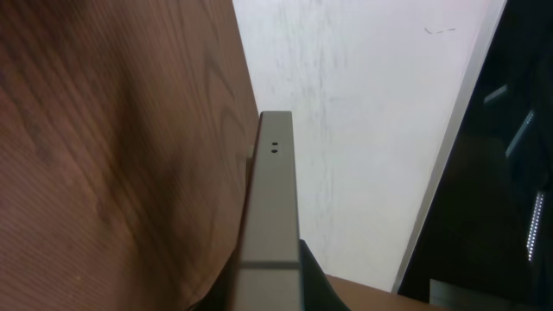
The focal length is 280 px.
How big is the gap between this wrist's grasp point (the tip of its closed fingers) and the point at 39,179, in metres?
0.250

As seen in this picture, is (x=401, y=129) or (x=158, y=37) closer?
(x=158, y=37)

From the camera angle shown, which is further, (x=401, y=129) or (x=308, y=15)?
(x=401, y=129)

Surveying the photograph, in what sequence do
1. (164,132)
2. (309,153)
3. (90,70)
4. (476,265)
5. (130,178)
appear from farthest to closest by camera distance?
(476,265)
(309,153)
(164,132)
(130,178)
(90,70)

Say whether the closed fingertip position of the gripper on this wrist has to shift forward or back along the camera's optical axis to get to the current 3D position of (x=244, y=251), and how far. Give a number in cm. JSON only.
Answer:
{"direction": "back", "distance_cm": 2.3}

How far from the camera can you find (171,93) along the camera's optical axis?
362 mm

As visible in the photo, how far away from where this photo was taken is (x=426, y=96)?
454mm

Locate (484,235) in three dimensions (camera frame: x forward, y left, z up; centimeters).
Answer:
(85.3, -63.1, -24.4)

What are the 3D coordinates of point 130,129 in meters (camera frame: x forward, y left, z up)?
(0.313, 0.167, 0.030)

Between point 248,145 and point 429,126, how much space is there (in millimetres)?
344

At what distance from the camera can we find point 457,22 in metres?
0.368

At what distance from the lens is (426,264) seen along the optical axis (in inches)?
37.85

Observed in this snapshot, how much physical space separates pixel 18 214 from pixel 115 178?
0.088 metres

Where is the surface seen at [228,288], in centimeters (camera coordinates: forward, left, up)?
(6.5, 1.2, -3.1)

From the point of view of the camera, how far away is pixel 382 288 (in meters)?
0.999

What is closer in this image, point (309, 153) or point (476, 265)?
point (309, 153)

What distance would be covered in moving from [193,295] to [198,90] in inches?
14.02

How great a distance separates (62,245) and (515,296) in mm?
1239

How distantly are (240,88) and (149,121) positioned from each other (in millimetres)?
217

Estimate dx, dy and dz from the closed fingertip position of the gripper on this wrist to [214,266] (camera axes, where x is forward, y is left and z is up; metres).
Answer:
(0.453, 0.124, -0.183)

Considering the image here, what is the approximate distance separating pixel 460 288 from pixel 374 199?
0.603 meters

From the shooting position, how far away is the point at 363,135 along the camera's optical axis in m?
0.545

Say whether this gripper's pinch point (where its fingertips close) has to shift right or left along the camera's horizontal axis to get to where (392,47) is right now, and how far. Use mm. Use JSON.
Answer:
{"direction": "right", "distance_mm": 170}

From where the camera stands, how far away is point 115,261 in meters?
0.327

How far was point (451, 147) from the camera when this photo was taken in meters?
0.510

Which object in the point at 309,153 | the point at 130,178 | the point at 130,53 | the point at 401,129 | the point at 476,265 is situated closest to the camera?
the point at 130,53

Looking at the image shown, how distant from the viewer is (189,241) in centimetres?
45.6
